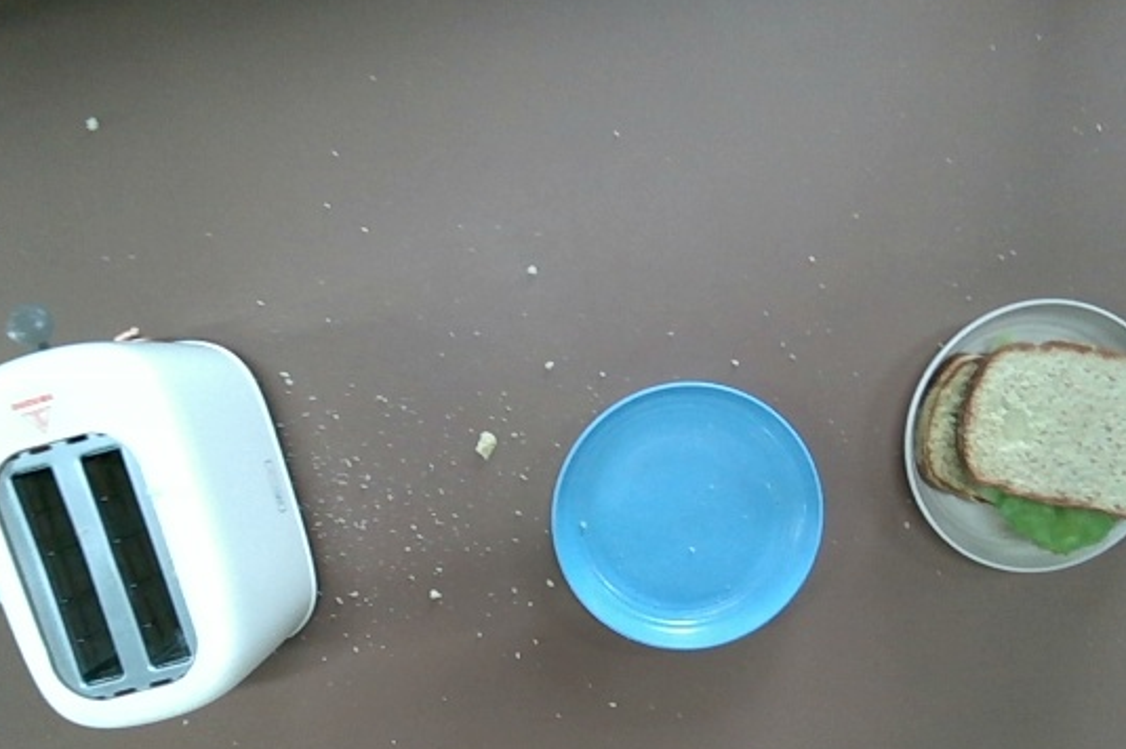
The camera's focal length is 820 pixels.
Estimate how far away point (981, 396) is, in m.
0.547
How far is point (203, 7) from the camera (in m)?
0.563
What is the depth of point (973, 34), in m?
0.565
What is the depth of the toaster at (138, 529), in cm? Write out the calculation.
Actual size ≈ 21.1 cm
Edge pixels: (83, 344), (192, 707)
Apparent size = √((192 − 83)² + (707 − 344)²) = 379 px
Depth = focal length × actual size / apparent size = 820 × 21.1 / 379 = 45.7 cm
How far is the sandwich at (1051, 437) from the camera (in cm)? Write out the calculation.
Actual size ≈ 14.4 cm
Edge pixels: (1039, 546), (1062, 341)
Apparent size = √((1062 − 1039)² + (546 − 341)²) = 206 px
Depth = focal length × actual size / apparent size = 820 × 14.4 / 206 = 57.3 cm
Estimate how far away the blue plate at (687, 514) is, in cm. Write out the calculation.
Actual size ≈ 19.5 cm
Edge pixels: (552, 516), (821, 516)
Apparent size = 821 − 552 = 269 px
Depth = focal length × actual size / apparent size = 820 × 19.5 / 269 = 59.4 cm
